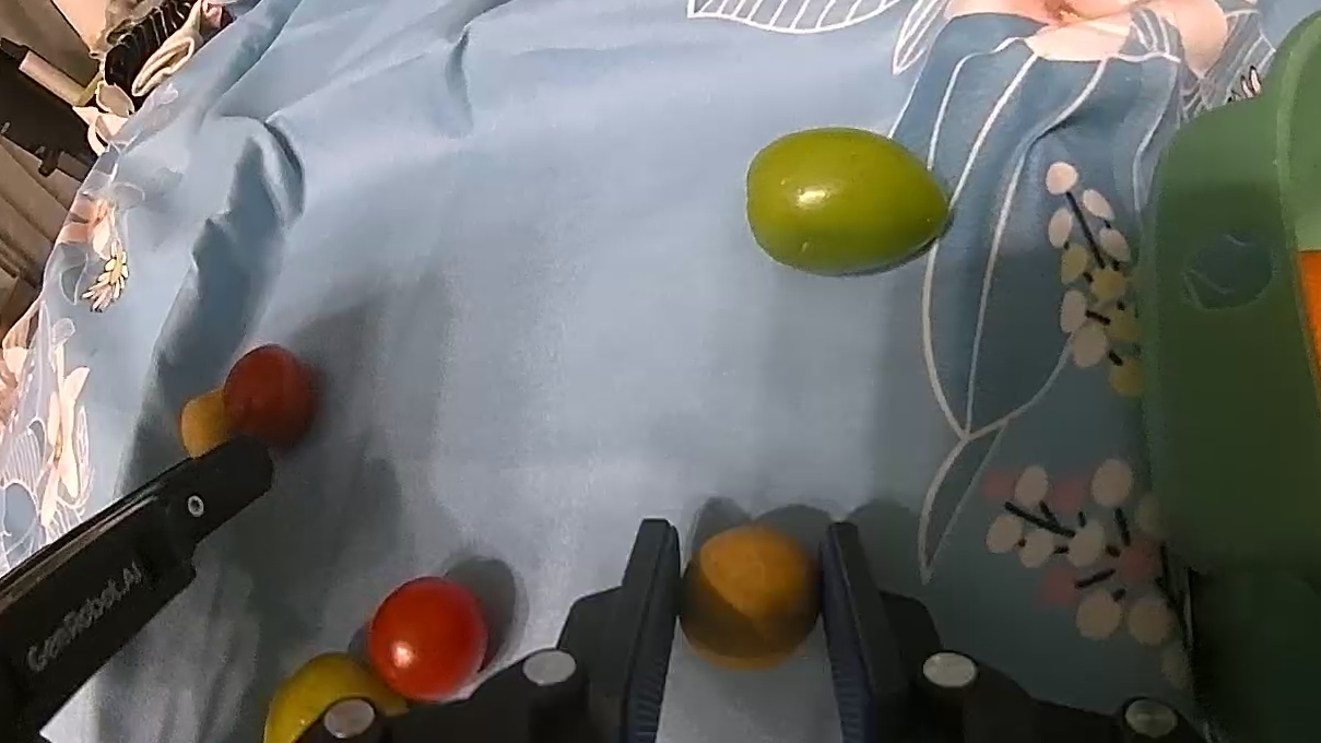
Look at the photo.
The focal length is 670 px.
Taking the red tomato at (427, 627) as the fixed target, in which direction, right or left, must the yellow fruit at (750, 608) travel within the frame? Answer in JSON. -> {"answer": "left"}
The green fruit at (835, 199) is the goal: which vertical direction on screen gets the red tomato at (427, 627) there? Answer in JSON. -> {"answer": "up"}
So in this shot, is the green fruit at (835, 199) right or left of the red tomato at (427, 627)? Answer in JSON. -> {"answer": "right"}
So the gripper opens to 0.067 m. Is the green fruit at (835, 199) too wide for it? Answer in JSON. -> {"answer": false}
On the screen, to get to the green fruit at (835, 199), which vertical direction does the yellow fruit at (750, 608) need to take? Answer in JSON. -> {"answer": "up"}
